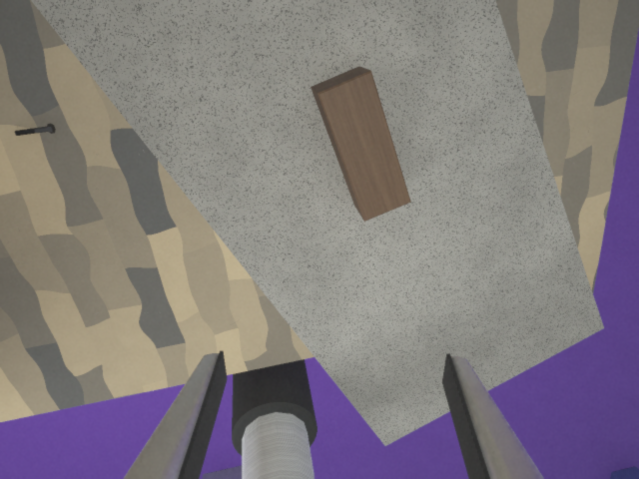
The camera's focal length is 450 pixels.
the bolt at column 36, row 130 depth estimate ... 13 inches
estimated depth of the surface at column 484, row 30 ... 14 inches
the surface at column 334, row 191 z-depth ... 15 inches
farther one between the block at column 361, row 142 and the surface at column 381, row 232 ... the surface at column 381, row 232
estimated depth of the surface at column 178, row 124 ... 14 inches
